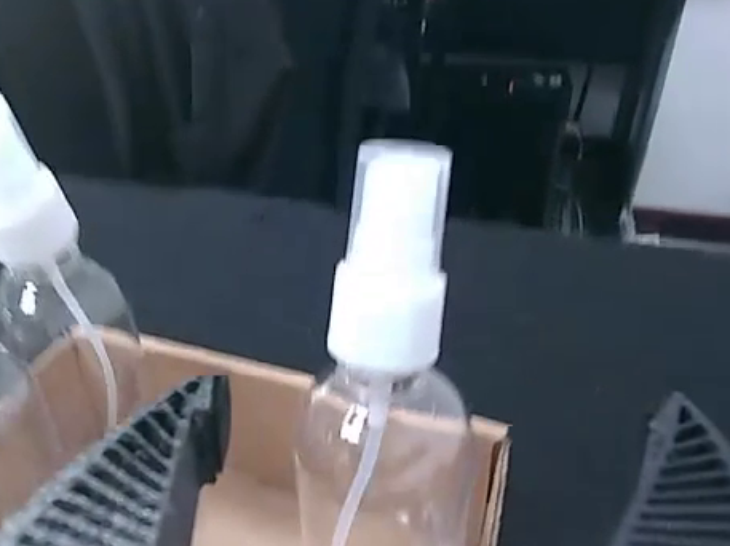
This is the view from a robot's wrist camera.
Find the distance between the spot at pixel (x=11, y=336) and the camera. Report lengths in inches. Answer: 7.4 inches.
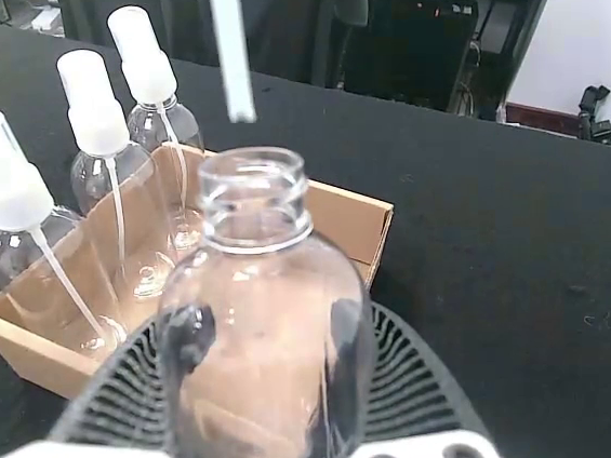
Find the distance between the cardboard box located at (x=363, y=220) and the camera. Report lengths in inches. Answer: 11.3 inches.
